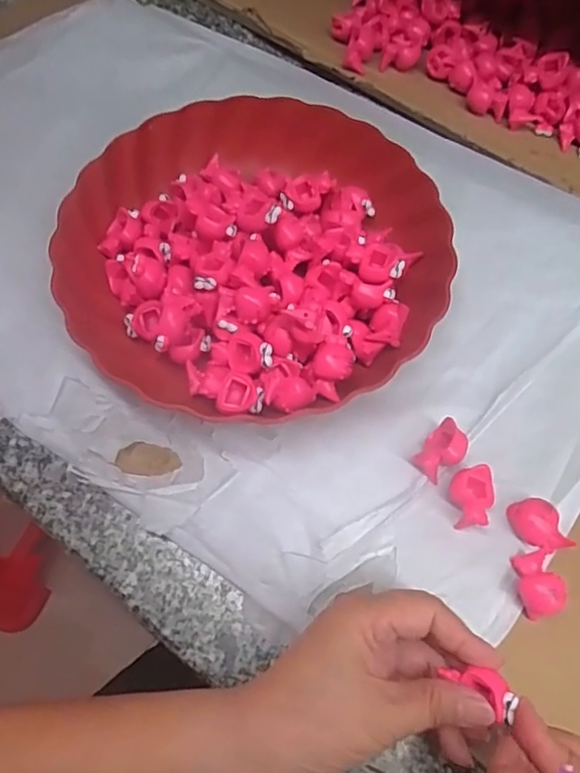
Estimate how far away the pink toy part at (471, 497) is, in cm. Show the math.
Edge pixels: (472, 466), (472, 527)
Real span ≈ 3.5 cm
Span in the image = 527 − 466 = 61 px
Focal length ≈ 580 px
Depth = focal length × real span / span in the image = 580 × 3.5 / 61 = 33.3 cm
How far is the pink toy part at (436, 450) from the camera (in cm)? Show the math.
Edge pixels: (420, 471), (461, 431)
Real span ≈ 3.4 cm
Span in the image = √((461 − 420)² + (471 − 431)²) = 57 px
Depth = focal length × real span / span in the image = 580 × 3.4 / 57 = 34.6 cm
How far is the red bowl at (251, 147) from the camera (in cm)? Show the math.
Edge pixels: (48, 253), (456, 253)
Real span ≈ 26.8 cm
Span in the image = 456 − 48 = 408 px
Depth = focal length × real span / span in the image = 580 × 26.8 / 408 = 38.1 cm
